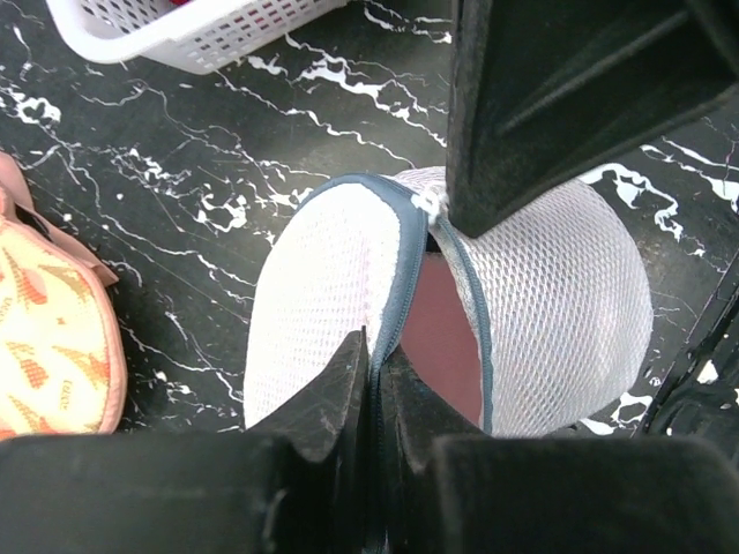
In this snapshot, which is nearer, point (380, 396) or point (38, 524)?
point (38, 524)

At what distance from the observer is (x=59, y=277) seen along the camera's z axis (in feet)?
1.097

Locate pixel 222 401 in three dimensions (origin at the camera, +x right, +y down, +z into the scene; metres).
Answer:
(-0.108, 0.091, 0.368)

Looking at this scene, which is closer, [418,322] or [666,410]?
[418,322]

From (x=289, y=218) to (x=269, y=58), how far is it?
0.128m

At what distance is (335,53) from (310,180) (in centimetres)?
10.0

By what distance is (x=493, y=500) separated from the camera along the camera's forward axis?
0.030 meters

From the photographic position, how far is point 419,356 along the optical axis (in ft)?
0.514

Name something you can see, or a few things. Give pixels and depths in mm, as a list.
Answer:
- bag (564, 294): 178 mm

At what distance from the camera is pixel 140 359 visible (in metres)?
0.383

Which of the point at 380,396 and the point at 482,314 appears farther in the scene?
the point at 482,314

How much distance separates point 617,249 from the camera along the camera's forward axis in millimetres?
207

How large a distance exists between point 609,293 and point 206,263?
28.7 centimetres

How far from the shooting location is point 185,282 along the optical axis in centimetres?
38.2

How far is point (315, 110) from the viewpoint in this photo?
377 mm

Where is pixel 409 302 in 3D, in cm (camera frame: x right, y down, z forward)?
(1.1, 0.7, 13.2)

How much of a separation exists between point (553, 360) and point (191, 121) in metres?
0.336

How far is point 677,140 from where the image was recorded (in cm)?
32.9
